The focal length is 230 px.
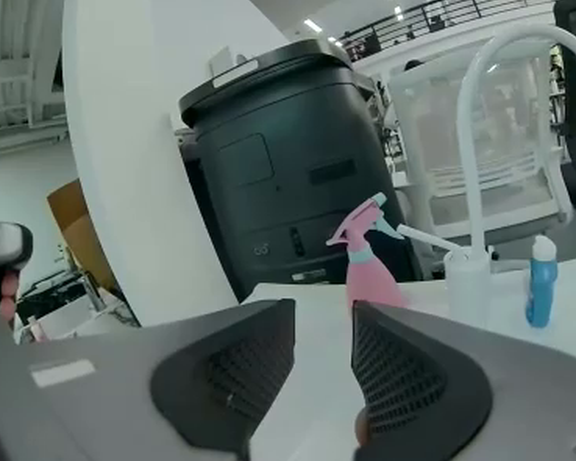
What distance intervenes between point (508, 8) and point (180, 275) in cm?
641.8

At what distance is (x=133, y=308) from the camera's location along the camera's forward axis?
619 mm

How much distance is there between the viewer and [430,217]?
0.60m

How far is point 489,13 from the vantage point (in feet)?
7.76

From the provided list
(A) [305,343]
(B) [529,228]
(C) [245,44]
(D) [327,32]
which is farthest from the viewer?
(D) [327,32]

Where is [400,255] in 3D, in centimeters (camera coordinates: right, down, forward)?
(30.8, 7.8, 61.3)

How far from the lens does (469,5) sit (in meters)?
2.44

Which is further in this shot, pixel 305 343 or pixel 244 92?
pixel 244 92

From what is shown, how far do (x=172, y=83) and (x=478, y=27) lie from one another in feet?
17.98

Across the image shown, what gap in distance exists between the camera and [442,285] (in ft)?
1.03

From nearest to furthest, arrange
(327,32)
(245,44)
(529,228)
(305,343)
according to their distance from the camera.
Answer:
(305,343) → (529,228) → (245,44) → (327,32)

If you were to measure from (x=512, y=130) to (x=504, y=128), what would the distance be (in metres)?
0.03

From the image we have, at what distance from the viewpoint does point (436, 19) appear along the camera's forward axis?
121.58 inches

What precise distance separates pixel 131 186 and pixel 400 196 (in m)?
0.74

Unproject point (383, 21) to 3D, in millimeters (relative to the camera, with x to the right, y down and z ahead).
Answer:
(2027, -4712, 3747)

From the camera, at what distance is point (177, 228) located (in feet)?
2.02

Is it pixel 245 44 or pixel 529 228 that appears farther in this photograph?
pixel 245 44

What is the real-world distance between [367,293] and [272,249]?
0.42 meters

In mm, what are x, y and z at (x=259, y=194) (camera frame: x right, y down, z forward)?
(-77, -95, 634)

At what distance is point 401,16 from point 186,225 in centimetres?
623.8

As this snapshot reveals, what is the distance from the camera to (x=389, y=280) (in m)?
0.29

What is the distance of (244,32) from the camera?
1955 millimetres

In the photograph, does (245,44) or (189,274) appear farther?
(245,44)
